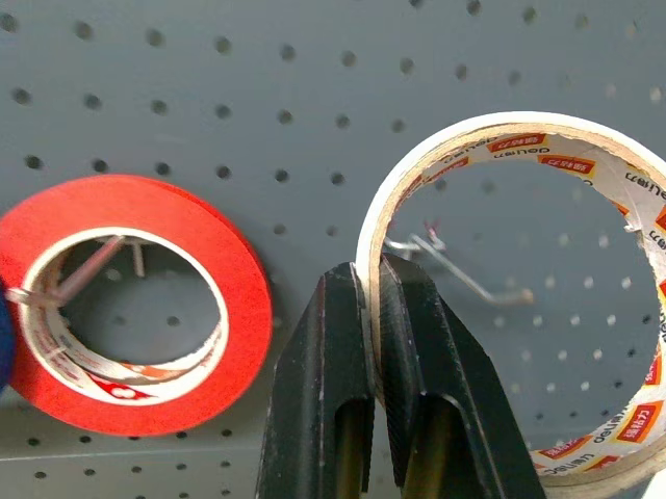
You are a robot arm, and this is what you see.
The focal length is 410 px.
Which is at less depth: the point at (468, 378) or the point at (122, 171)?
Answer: It looks like the point at (468, 378) is nearer.
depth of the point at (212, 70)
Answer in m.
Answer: The depth is 0.158 m.
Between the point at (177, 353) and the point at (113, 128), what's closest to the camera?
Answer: The point at (113, 128) is nearer the lens.
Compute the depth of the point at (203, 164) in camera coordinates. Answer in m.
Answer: Looks like 0.166 m.
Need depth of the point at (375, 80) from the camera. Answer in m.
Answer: It's 0.166 m away.
